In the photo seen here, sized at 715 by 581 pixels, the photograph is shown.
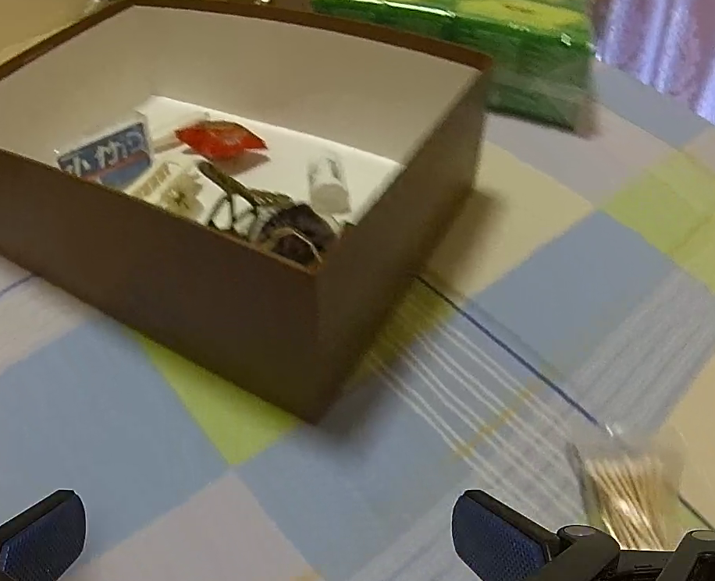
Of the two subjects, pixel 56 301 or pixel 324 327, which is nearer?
pixel 324 327

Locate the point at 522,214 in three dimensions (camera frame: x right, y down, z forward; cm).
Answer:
(12.9, -6.0, 43.9)

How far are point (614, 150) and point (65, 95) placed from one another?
0.506m

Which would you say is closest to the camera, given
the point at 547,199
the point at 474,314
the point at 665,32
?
the point at 474,314

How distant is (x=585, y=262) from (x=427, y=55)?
18.5 cm

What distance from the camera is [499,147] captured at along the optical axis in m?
0.502

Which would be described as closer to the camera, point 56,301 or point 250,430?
point 250,430

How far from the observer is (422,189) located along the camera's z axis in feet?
1.043

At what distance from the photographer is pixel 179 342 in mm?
325

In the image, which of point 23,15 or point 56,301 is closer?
point 56,301

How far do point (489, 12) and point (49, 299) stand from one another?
1.463 feet

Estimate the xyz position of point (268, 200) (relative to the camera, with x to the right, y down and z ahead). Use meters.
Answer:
(-0.061, -0.063, 0.400)

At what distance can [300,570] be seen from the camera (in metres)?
0.253

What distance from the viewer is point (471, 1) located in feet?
1.657

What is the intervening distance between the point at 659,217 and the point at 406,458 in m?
0.319

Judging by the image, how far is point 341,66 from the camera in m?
0.436

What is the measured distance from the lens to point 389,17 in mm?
501

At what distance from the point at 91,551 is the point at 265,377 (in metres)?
0.128

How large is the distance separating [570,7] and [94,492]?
1.929 ft

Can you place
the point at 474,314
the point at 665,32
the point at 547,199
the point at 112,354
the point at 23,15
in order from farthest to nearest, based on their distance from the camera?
the point at 23,15, the point at 665,32, the point at 547,199, the point at 474,314, the point at 112,354

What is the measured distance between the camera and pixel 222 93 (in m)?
0.512

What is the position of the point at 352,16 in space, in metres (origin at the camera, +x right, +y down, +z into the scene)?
(0.003, -0.259, 0.510)

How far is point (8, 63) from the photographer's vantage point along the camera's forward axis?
383 mm
